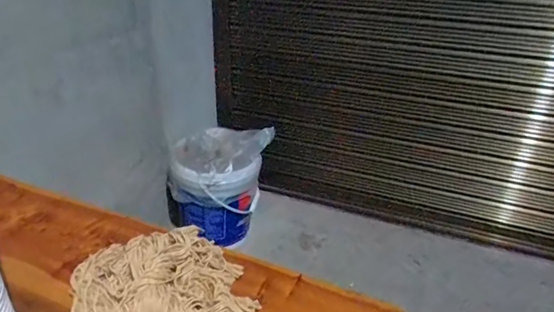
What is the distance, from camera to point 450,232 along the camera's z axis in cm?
171.0

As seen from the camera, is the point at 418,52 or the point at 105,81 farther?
the point at 418,52

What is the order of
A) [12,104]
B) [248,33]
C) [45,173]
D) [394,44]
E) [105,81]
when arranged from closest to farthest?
[12,104] → [45,173] → [105,81] → [394,44] → [248,33]

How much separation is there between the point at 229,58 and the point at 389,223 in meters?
1.00

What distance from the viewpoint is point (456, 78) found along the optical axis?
161.5 cm

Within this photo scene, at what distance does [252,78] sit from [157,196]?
27.64 inches

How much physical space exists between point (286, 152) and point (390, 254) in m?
0.62

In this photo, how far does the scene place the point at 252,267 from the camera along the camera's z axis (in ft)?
1.87

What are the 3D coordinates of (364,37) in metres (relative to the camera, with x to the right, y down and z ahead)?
(0.342, -0.459, 1.683)

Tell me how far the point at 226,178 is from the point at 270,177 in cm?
70.1

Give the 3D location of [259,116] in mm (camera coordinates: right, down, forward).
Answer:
(-78, -176, 1941)

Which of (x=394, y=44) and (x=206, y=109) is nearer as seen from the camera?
(x=394, y=44)

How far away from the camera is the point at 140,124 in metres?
1.42

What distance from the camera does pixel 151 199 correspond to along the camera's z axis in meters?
1.49

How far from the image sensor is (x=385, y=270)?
1699 mm

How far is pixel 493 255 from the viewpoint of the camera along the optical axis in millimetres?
1509

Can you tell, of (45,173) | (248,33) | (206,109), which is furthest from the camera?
(248,33)

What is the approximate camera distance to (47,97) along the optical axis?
1.09 m

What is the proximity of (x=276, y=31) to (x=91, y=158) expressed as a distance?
1.00 m

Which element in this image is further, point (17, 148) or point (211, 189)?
point (211, 189)

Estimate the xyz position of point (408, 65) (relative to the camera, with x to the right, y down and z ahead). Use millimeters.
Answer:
(467, -322, 1538)

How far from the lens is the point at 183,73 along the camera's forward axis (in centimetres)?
153.8

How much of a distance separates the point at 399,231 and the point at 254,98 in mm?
839
